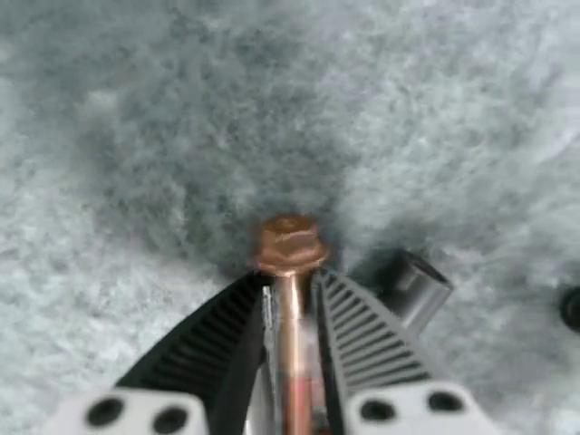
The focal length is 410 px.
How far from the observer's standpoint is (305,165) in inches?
4.26

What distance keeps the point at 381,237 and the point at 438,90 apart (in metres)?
0.04

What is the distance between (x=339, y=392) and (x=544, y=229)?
83 mm

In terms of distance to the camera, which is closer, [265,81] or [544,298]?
[265,81]

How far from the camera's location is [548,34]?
0.10 metres

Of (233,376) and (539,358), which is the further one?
(539,358)

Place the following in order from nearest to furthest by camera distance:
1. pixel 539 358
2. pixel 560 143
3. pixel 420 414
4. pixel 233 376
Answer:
pixel 420 414 < pixel 233 376 < pixel 560 143 < pixel 539 358

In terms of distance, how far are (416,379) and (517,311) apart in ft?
0.22

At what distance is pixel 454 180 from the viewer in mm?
114

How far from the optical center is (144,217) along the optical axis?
0.11 metres

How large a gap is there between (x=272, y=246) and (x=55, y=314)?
0.210 ft

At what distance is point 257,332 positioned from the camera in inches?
4.36

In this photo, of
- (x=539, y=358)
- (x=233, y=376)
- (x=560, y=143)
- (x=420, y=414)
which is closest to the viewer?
(x=420, y=414)

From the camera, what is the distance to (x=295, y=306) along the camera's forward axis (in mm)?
112

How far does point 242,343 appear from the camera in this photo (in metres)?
0.10

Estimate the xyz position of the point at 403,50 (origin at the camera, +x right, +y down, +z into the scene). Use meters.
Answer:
(0.028, -0.042, 0.102)

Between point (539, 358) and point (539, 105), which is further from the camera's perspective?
point (539, 358)

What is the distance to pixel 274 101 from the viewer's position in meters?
0.10

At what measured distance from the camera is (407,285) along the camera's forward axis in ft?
0.36

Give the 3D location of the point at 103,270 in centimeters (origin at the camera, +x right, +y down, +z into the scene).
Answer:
(-5.1, 1.4, 11.2)

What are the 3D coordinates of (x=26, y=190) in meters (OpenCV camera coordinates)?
(-0.066, -0.007, 0.103)

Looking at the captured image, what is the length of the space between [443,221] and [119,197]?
89mm

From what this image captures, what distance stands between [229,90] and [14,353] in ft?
0.32
